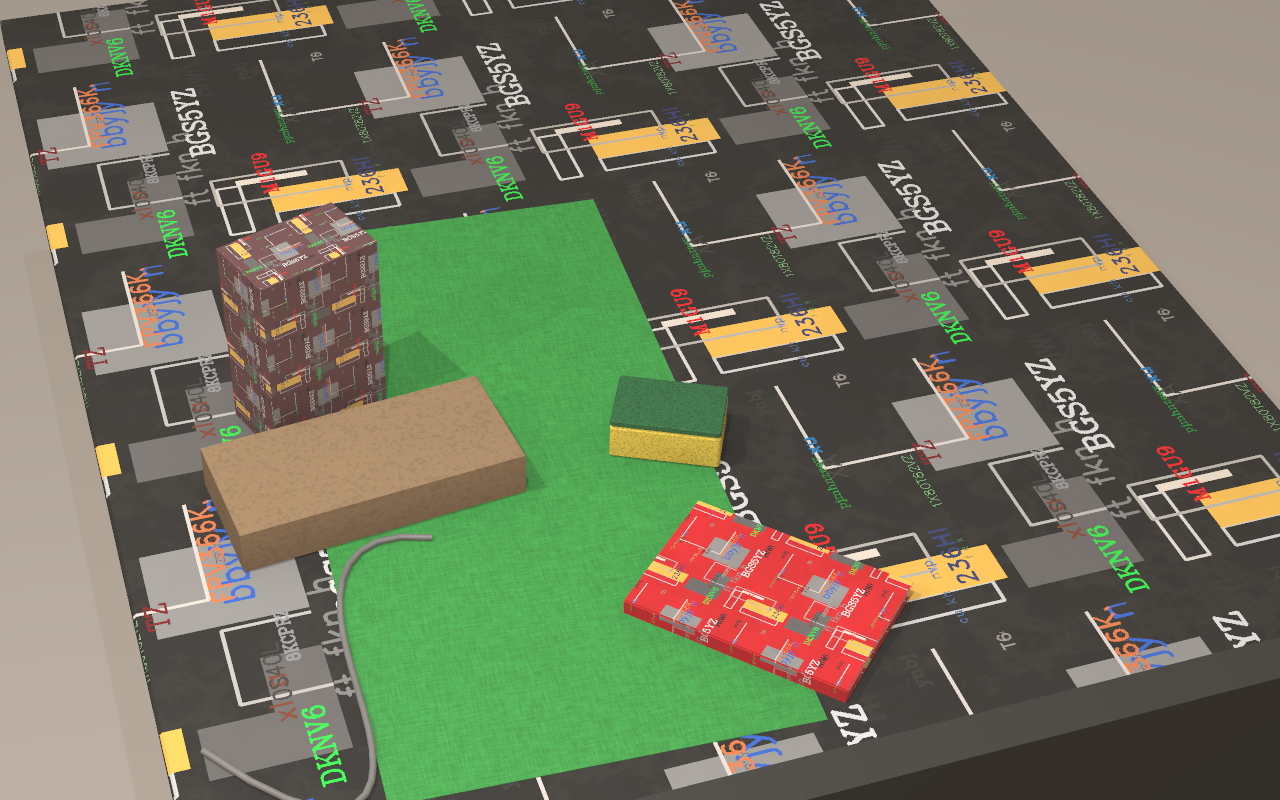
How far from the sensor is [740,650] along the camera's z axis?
148.0 centimetres

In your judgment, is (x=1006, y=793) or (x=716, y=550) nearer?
(x=1006, y=793)

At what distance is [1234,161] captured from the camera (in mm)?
3210

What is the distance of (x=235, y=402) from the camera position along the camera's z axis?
1.654m

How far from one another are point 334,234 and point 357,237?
1.7 cm

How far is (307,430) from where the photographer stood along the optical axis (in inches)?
62.85

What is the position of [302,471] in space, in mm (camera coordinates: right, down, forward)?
(-247, 52, 1562)

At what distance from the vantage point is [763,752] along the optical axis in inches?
56.09

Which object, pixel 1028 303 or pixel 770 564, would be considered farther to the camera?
pixel 1028 303

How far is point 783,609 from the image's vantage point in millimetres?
1507

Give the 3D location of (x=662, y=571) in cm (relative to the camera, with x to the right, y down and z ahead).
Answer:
(1.6, 12.3, 153.2)

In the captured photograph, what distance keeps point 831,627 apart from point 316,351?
435 mm

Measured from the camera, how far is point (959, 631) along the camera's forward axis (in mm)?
1515

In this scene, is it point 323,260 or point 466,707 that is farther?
point 323,260

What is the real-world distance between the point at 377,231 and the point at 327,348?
0.275 metres

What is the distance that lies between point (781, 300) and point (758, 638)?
0.402 metres

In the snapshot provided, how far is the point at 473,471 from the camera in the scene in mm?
1571
